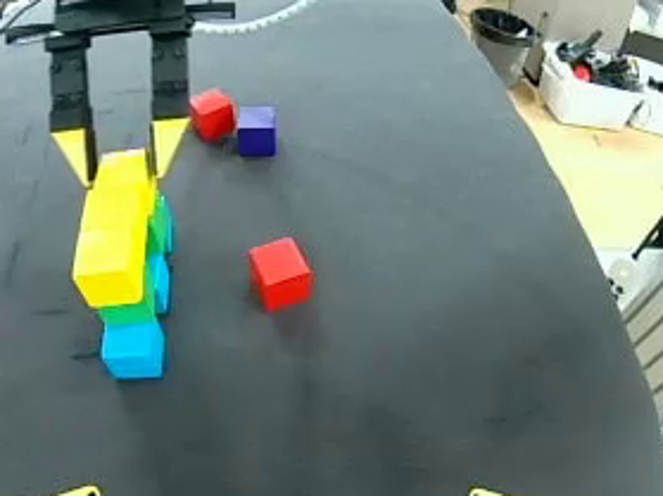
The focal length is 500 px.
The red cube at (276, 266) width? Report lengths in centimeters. Roughly 3.7 centimetres.
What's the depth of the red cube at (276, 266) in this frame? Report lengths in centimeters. Roughly 30.7 centimetres.
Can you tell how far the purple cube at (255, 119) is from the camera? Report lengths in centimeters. Roughly 38.5 centimetres.
